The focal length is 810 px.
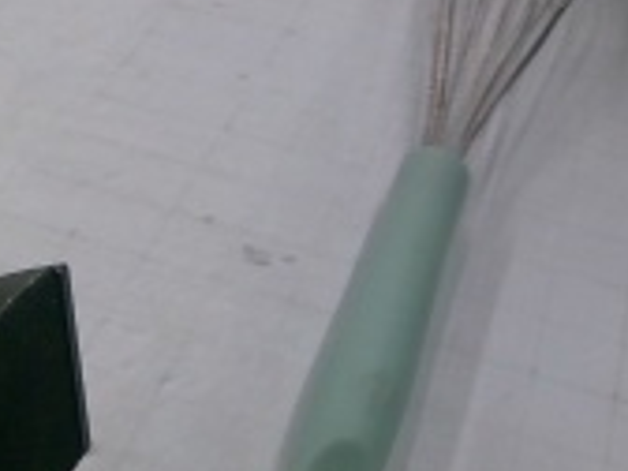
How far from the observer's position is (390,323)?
207 mm

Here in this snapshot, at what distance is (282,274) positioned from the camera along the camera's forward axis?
245mm

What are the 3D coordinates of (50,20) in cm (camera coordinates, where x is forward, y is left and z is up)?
(32.0, 9.9, 8.1)

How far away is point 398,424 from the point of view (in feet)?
0.659

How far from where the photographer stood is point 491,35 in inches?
12.77

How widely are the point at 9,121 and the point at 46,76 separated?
0.082ft

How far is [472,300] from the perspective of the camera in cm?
24.0

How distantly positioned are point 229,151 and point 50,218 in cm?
6.1

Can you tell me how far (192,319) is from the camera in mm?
234

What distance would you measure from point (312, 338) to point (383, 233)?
3.6 centimetres

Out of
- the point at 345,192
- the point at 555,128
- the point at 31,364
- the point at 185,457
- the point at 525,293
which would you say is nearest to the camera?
the point at 31,364

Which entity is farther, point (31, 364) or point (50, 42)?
point (50, 42)

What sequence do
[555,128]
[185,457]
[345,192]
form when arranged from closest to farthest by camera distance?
[185,457], [345,192], [555,128]

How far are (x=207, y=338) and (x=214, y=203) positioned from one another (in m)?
0.050

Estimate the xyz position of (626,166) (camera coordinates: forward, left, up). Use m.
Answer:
(0.279, -0.111, 0.024)

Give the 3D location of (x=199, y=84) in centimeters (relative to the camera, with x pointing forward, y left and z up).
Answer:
(29.9, 4.0, 5.4)

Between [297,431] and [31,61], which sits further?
[31,61]

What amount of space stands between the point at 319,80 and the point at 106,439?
0.153 meters

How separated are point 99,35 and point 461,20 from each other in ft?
0.466

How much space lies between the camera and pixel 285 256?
250mm

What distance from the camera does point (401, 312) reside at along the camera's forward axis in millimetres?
210

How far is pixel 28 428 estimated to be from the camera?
0.086 metres
